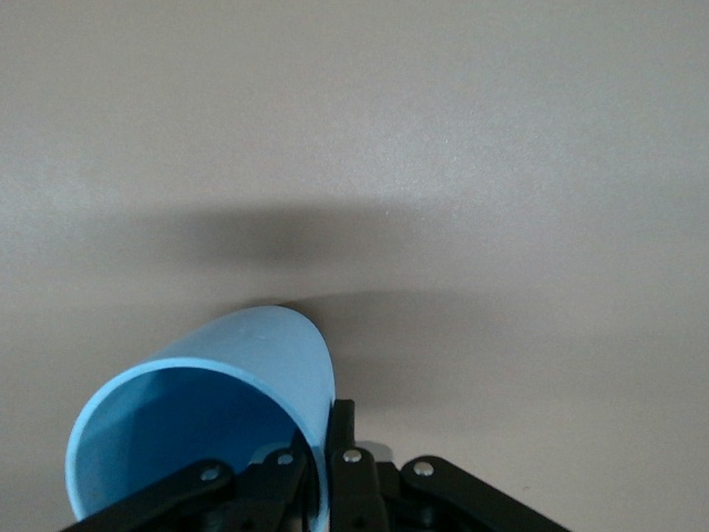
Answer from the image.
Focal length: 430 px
[request] For the cup at (212,416) and the spot at pixel (380,453), which is farther from the camera?
A) the spot at pixel (380,453)
B) the cup at (212,416)
[reply] A)
[request] For the spot at pixel (161,41) and the spot at pixel (267,468), which is farther from the camera?
A) the spot at pixel (161,41)
B) the spot at pixel (267,468)
[reply] A)
[request] How far does the spot at pixel (530,102) lie from the point of view of this shot?
A) 0.211m
B) 0.110m
[reply] A)
[request] Can you tell how far the spot at pixel (319,24) is from the camera?
A) 0.107m
B) 0.208m
C) 0.055m
[reply] B)
